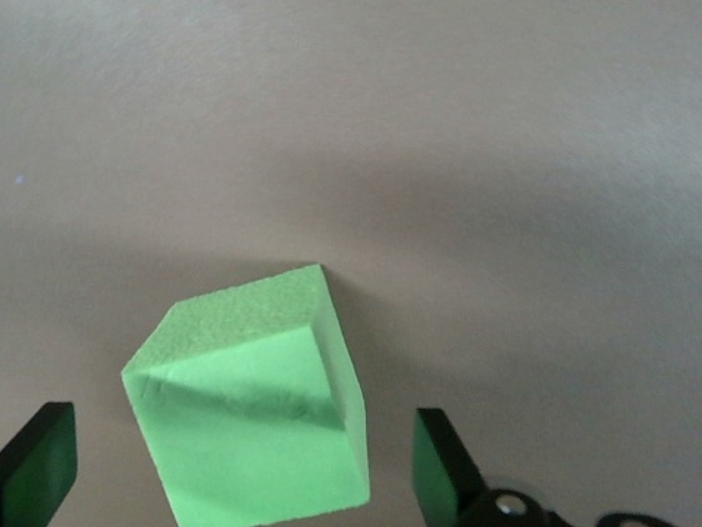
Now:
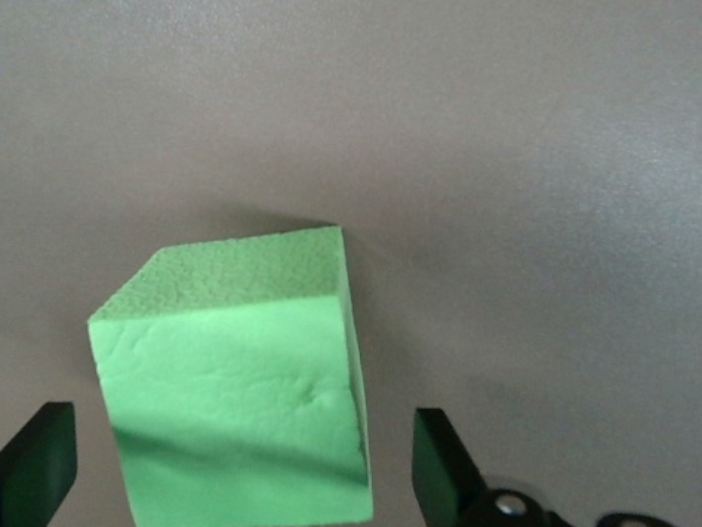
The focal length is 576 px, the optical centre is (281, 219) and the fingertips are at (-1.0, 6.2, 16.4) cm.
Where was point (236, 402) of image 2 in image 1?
[245, 423]
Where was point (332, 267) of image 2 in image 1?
[307, 302]
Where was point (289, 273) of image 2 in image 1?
[274, 311]
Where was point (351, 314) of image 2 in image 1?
[339, 336]
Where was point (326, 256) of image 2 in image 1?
[304, 293]
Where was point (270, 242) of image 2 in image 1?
[262, 285]
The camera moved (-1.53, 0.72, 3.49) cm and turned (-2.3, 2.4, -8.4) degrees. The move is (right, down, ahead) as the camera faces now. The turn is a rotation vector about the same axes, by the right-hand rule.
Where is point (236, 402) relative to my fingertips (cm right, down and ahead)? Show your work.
In image 1: (245, 423)
Lens distortion: small
Corrected for the turn = (245, 423) rotated by (2.3, -2.4, 8.4) degrees = (194, 389)
Parallax in x = 194 - 236 = -42 px
Pixels from centre = 194 - 281 = -87 px
Depth = (focal length · move right - pixels from centre · move ahead) / parallax = (576 · (-1.53) - (-87) · 3.49) / (-42) = (-881.28 - (-303.63)) / (-42) = -577.65 / (-42) = 13.8 cm
Right of the camera = (x - centre x) · depth / focal length = (236 - 281) · 13.8 / 576 = -1.1 cm
Down from the camera = (y - centre y) · depth / focal length = (402 - 219) · 13.8 / 576 = 4.4 cm
Offset = (right, down, depth) - fingertips = (-1.1, 4.4, 13.8) - (-1.0, 6.2, 16.4) = (-0.1, -1.8, -2.6) cm
Between the fingers? no
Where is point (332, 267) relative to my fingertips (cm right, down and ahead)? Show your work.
In image 1: (307, 302)
Lens distortion: small
Corrected for the turn = (307, 302) rotated by (2.3, -2.4, 8.4) degrees = (272, 280)
Parallax in x = 272 - 332 = -60 px
Pixels from centre = 272 - 281 = -9 px
Depth = (focal length · move right - pixels from centre · move ahead) / parallax = (576 · (-1.53) - (-9) · 3.49) / (-60) = (-881.28 - (-31.41)) / (-60) = -849.87 / (-60) = 14.2 cm
Right of the camera = (x - centre x) · depth / focal length = (332 - 281) · 14.2 / 576 = 1.3 cm
Down from the camera = (y - centre y) · depth / focal length = (267 - 219) · 14.2 / 576 = 1.2 cm
Offset = (right, down, depth) - fingertips = (1.3, 1.2, 14.2) - (-1.0, 6.2, 16.4) = (2.3, -5.0, -2.2) cm
Between the fingers? no
